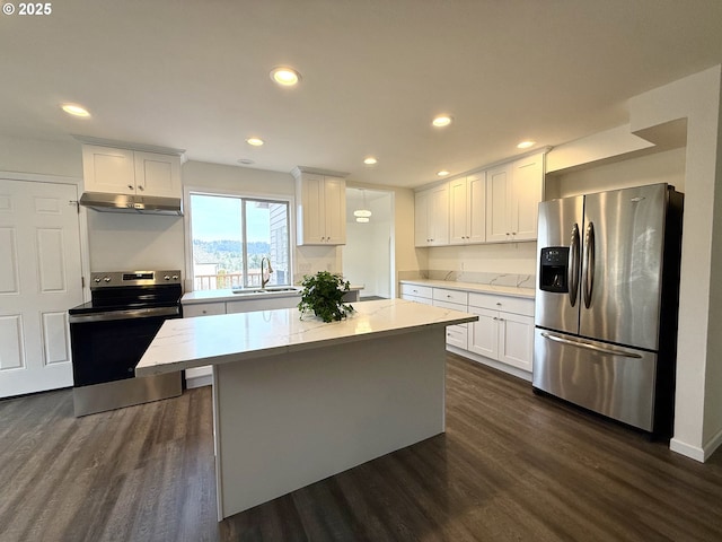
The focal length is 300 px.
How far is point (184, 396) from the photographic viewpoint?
2875 mm

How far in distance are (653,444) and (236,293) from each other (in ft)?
12.4

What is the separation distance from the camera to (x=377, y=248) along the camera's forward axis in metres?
8.73

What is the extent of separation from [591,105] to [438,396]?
7.93ft

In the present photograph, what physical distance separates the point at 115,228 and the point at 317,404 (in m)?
2.96

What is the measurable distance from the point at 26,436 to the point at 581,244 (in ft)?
14.7

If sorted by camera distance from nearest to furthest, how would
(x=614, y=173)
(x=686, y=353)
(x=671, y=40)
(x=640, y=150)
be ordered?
(x=671, y=40) → (x=686, y=353) → (x=640, y=150) → (x=614, y=173)

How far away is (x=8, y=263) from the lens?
2.81 meters

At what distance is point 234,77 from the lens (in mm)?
1835

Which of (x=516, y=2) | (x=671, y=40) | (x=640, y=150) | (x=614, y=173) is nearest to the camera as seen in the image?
(x=516, y=2)

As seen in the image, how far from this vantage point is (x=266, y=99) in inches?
83.0

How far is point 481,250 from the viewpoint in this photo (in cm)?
423

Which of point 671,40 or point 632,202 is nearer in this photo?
point 671,40

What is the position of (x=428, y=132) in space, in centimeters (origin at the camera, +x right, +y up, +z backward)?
(60, 123, -269)

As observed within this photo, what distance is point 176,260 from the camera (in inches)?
133

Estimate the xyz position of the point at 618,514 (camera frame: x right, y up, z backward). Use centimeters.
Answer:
(131, -123, -153)

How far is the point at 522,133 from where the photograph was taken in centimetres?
273

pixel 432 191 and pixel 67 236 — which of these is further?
pixel 432 191

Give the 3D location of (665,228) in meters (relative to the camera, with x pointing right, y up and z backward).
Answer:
(2.07, 0.29, -2.06)

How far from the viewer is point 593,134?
274 cm

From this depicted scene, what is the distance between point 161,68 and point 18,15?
548 mm

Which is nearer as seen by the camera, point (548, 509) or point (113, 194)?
point (548, 509)

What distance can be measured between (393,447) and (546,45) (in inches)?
99.9
